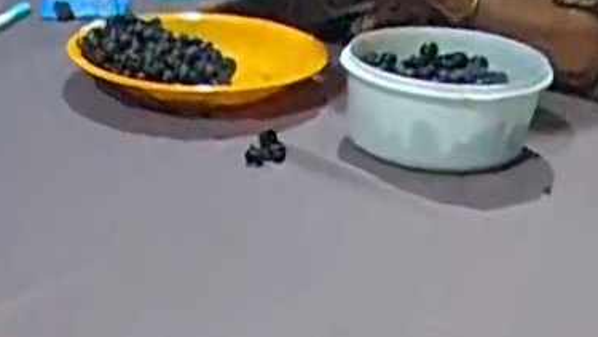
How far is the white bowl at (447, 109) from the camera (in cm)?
78.7
